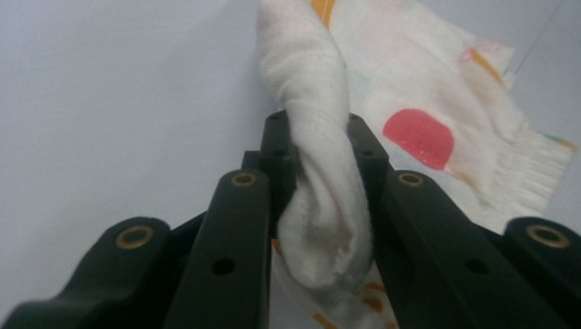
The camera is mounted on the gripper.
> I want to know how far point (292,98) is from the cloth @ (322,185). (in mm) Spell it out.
Thirty-six millimetres
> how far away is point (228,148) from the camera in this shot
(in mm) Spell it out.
One hundred twenty-one millimetres
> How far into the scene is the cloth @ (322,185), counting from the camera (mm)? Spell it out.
Eighty-six millimetres
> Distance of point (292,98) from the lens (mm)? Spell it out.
One hundred four millimetres
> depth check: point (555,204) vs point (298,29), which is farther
Point (555,204)
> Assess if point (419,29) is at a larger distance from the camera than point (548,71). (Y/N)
N
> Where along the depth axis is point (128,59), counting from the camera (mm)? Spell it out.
One hundred twenty-two millimetres
